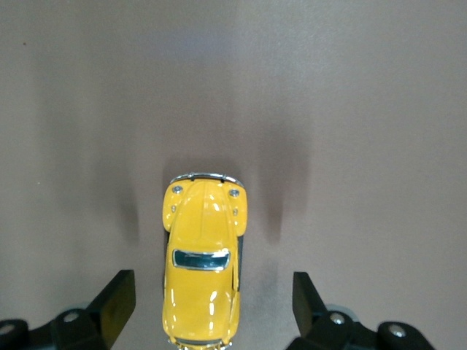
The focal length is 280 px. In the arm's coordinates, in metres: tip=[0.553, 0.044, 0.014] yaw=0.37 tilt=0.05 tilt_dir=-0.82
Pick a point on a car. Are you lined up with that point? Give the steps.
Car: at (202, 258)
Going straight down, the gripper lands at: (216, 278)
Error right in the picture: about -0.005 m
Error up in the picture: about 0.022 m
Picture right, in the arm's axes = (cos(yaw), sin(yaw)) = (cos(0.37), sin(0.37)) = (0.932, 0.362)
Picture up, in the arm's axes = (-sin(yaw), cos(yaw)) = (-0.362, 0.932)
Move = error right * picture right + error up * picture up = -0.005 * (0.932, 0.362) + 0.022 * (-0.362, 0.932) = (-0.013, 0.019) m
Target = tip + move = (0.553, 0.044) + (-0.013, 0.019) = (0.540, 0.063) m
Length of the move = sqrt((-0.013)^2 + 0.019^2) = 0.023 m
Lined up (within 0.02 m)? 0.023 >= 0.02, so no
